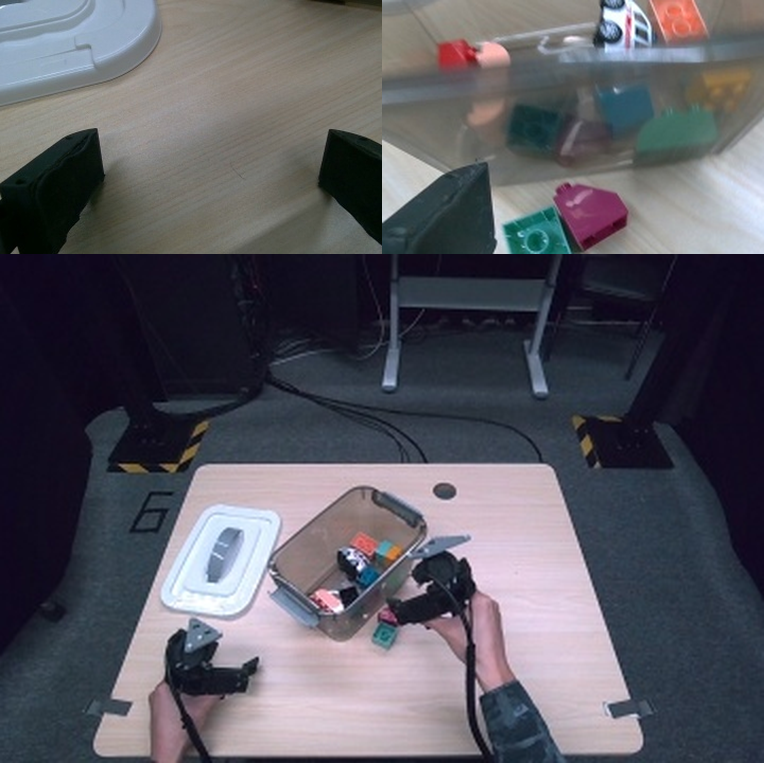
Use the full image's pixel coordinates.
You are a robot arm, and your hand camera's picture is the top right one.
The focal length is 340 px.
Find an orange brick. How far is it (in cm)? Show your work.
Position in the image: (677, 15)
Edge pixels: (658, 23), (698, 8)
Apparent size = √((698 − 658)² + (23 − 8)²) = 43 px
Real size ≈ 3.1 cm
Depth = focal length × real size ÷ apparent size = 340 × 3.1 ÷ 43 = 24.5 cm
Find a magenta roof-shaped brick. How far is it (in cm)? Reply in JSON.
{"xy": [591, 216], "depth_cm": 18.1}
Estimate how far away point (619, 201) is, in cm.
18.4
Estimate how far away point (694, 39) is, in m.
0.10
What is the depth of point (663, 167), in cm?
22.5
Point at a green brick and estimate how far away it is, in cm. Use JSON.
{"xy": [537, 243], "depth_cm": 19.2}
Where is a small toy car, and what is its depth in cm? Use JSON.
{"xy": [624, 18], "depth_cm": 22.1}
